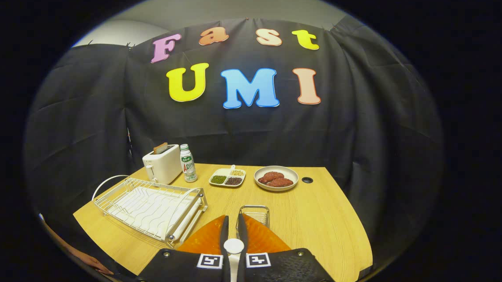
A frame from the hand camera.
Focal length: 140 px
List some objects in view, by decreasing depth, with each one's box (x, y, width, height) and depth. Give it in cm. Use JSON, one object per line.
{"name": "yellow letter", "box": [166, 63, 43, 39], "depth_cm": 78.5}
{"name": "orange letter", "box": [293, 68, 28, 37], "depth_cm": 74.9}
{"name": "blue letter", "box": [221, 68, 58, 41], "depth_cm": 74.6}
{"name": "white divided plate", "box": [209, 165, 37, 22], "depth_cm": 72.6}
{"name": "white bowl", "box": [254, 165, 44, 27], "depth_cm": 66.4}
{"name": "brown meat patty", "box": [258, 172, 26, 12], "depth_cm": 65.0}
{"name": "white green bottle", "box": [180, 144, 17, 38], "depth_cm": 63.1}
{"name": "brown meat patty", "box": [267, 177, 27, 10], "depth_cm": 59.2}
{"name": "white toaster", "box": [143, 144, 39, 40], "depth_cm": 59.1}
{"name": "white wire dish rack", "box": [93, 177, 115, 71], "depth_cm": 42.7}

